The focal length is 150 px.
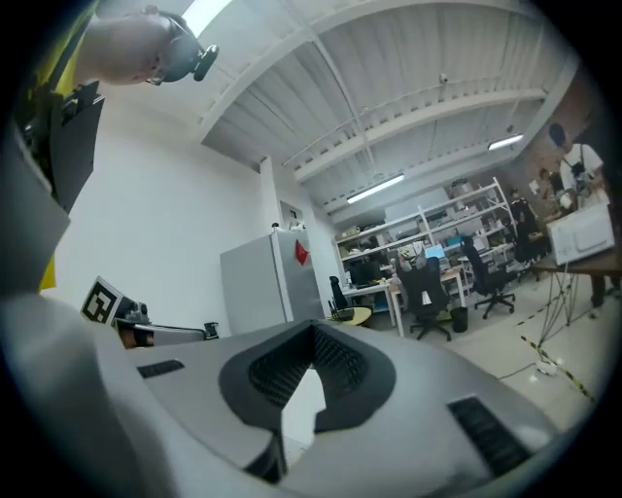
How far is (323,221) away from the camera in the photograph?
361.0 centimetres

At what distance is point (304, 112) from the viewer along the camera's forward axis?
1383 millimetres

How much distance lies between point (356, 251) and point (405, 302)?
174.4 centimetres

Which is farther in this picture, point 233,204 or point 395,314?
point 395,314

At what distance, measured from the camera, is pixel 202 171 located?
1.165 meters

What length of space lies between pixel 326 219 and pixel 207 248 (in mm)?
3154

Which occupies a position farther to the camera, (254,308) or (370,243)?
(370,243)

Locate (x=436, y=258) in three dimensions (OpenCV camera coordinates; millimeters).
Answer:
(1418, 110, 1373)

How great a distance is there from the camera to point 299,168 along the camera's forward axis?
92.30 inches

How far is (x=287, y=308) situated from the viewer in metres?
0.767

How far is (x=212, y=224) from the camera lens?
1.151 m

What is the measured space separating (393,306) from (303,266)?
238.6 cm

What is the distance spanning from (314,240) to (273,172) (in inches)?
45.52

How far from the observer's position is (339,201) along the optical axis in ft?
12.315

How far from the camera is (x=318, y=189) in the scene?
314.2 cm

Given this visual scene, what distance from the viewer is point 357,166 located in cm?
261.6

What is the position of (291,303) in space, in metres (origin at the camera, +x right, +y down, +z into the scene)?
(-0.112, 0.303, 0.772)

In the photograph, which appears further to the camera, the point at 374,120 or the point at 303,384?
the point at 374,120

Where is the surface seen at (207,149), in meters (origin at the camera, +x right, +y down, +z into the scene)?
(-1.160, -1.106, 1.255)

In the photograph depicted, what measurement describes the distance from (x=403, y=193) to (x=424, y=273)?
2.673 metres

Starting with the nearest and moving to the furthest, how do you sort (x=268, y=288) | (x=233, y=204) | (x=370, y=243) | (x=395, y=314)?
1. (x=268, y=288)
2. (x=233, y=204)
3. (x=395, y=314)
4. (x=370, y=243)

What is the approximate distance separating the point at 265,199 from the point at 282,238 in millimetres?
1155

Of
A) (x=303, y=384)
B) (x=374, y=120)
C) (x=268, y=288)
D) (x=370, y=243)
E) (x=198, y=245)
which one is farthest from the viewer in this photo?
(x=370, y=243)
